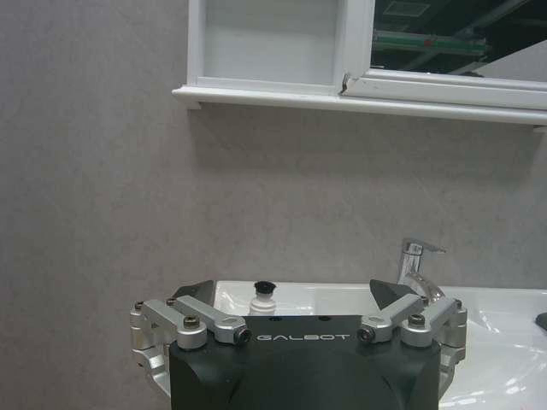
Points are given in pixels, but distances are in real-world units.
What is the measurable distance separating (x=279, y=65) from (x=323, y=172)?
0.223 m

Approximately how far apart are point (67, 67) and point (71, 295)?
1.459ft

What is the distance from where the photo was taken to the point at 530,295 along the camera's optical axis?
0.766 m

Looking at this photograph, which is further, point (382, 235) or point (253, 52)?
point (382, 235)

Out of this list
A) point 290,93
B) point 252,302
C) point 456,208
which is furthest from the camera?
point 456,208

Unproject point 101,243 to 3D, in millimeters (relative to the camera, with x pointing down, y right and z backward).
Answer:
(70, -348, -669)

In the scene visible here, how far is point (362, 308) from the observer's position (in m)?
0.710

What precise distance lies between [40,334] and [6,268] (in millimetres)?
154

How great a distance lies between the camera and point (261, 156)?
2.193 ft

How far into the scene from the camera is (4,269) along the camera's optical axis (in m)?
0.660

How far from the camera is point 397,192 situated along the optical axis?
713 mm

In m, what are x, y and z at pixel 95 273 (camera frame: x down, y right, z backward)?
(0.132, -0.366, -0.680)

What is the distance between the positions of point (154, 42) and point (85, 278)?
1.579 feet

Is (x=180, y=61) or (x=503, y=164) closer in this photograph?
(x=180, y=61)

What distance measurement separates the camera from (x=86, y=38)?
0.603 metres

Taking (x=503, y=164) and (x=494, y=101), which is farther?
(x=503, y=164)

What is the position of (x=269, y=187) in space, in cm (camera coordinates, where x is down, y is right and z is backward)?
(-4.3, -1.1, -68.1)

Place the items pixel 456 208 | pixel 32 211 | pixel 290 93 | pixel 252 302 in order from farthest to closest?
pixel 456 208 → pixel 32 211 → pixel 290 93 → pixel 252 302

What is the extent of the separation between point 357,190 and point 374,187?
0.037m

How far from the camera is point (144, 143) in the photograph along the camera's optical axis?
64.2 centimetres

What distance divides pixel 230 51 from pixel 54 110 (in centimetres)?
34.5

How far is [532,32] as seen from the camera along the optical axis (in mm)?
641

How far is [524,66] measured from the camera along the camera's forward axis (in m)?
0.653
